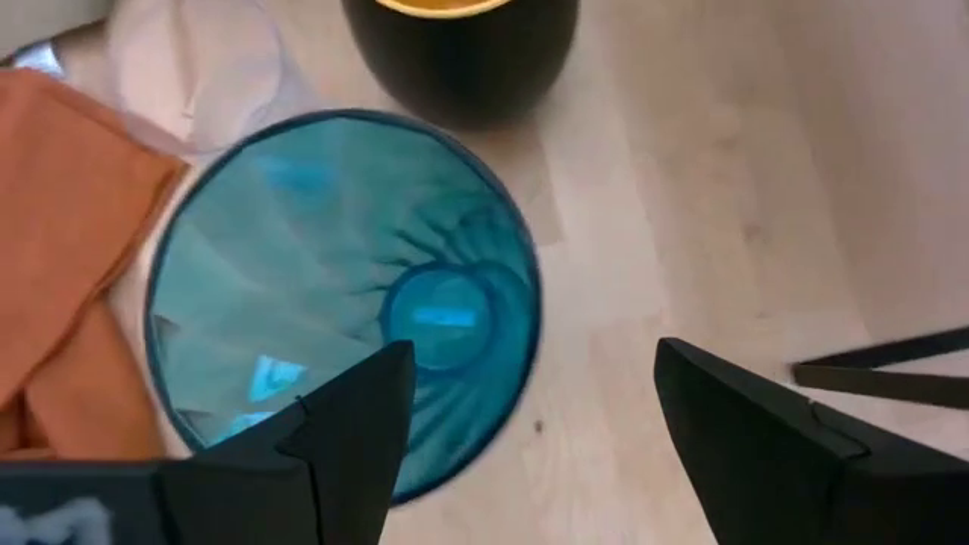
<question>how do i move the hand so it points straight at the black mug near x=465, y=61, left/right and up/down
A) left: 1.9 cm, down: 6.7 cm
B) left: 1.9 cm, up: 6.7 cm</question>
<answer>B) left: 1.9 cm, up: 6.7 cm</answer>
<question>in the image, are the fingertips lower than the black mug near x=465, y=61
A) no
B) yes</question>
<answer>B) yes</answer>
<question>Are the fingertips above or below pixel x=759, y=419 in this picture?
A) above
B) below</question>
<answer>A) above</answer>
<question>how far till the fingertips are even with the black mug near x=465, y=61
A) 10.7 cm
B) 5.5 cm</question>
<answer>A) 10.7 cm</answer>
